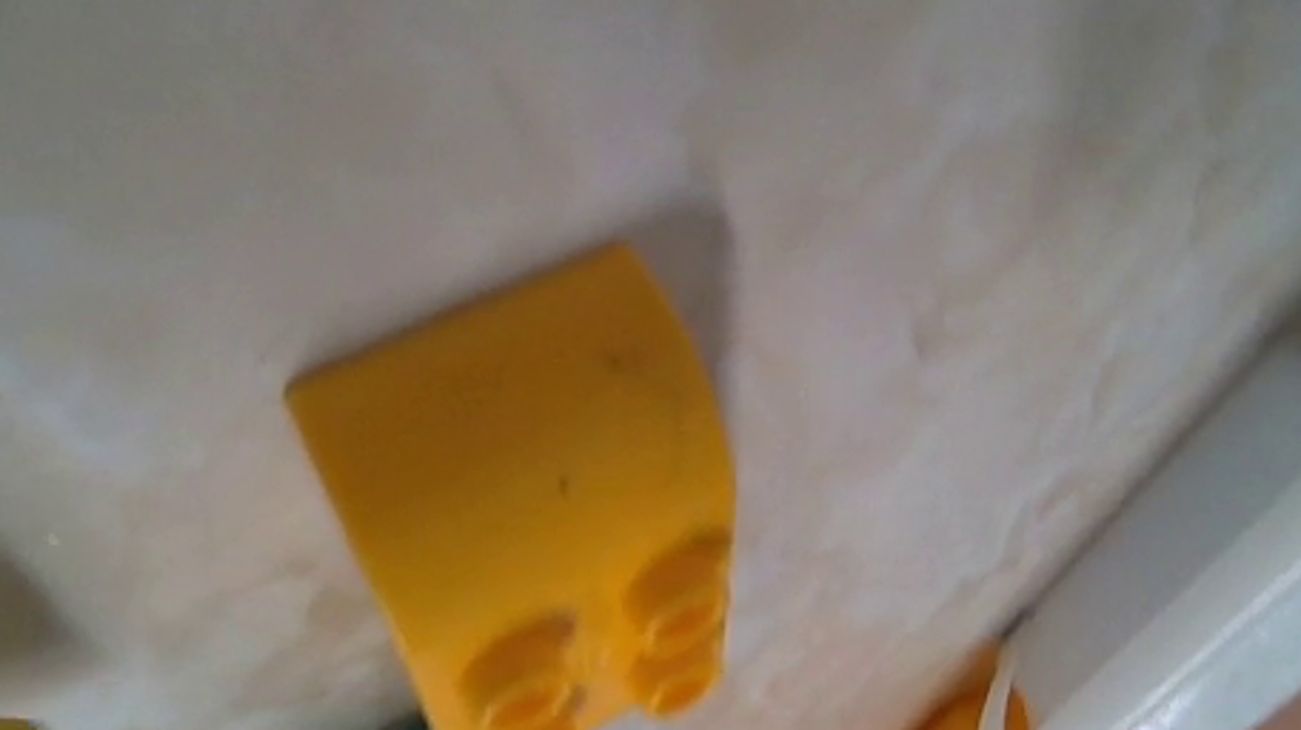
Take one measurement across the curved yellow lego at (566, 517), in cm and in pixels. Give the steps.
Real size ≈ 3.2 cm
Edge pixels: (379, 600), (726, 447)
Size in the image = √((726 - 379)² + (600 - 447)²) = 379 px
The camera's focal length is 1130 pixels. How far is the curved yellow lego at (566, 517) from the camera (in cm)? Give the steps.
Depth = focal length × real size / size in the image = 1130 × 3.2 / 379 = 9.5 cm
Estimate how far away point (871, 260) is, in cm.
11.8
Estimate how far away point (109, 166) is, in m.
0.068
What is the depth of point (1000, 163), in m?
0.116
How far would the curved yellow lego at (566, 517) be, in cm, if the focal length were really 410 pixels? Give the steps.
Depth = focal length × real size / size in the image = 410 × 3.2 / 379 = 3.5 cm
